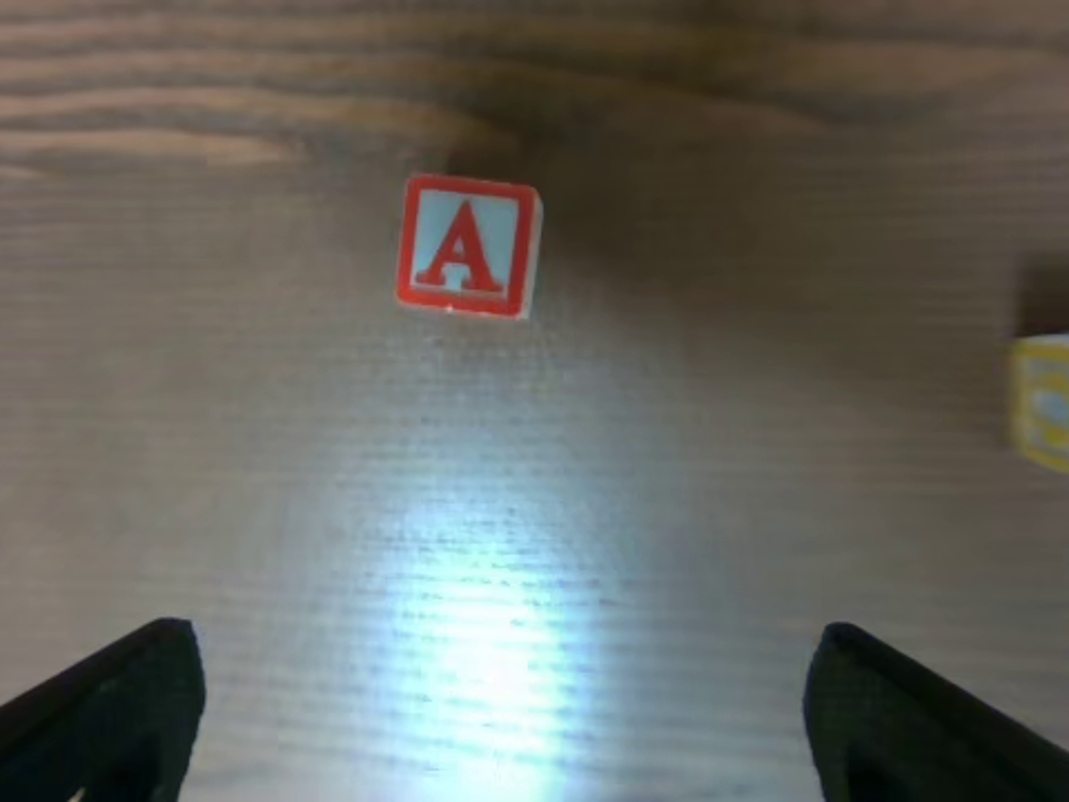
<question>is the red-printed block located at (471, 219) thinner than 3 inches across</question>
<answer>yes</answer>
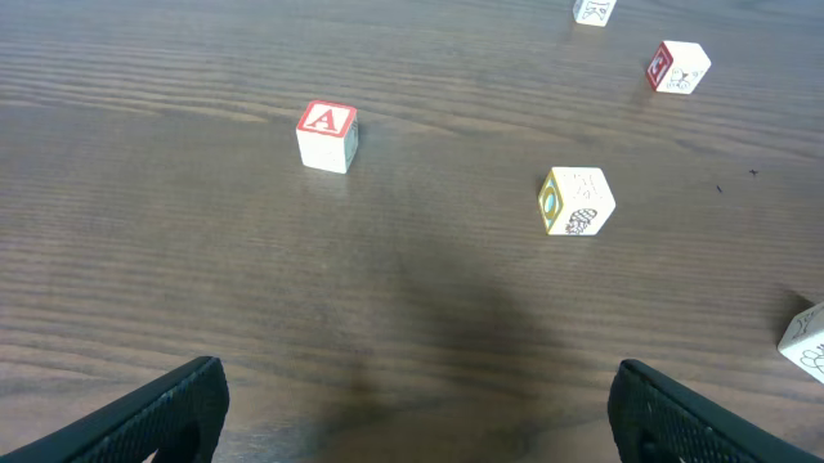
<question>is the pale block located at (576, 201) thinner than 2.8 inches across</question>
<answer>yes</answer>
